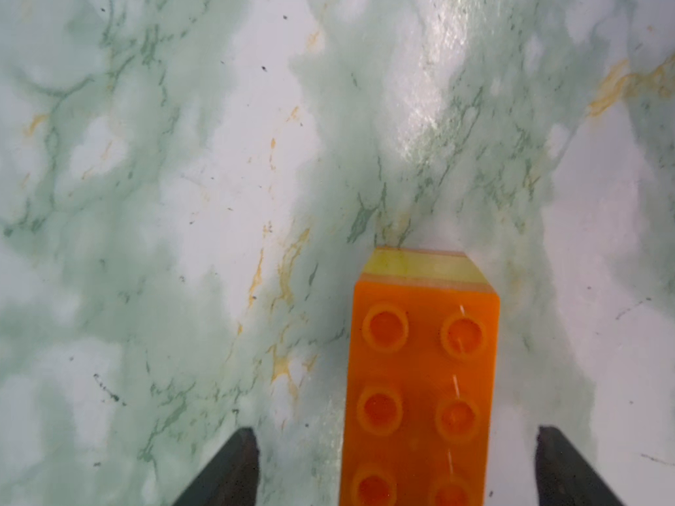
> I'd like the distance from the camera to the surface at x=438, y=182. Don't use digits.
fourteen centimetres
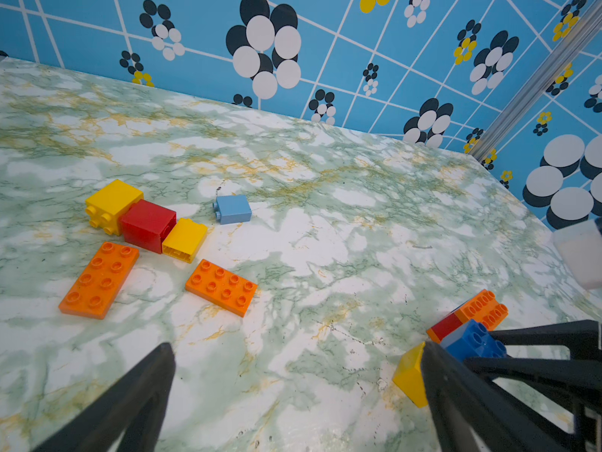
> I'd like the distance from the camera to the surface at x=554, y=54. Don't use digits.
sixty-nine centimetres
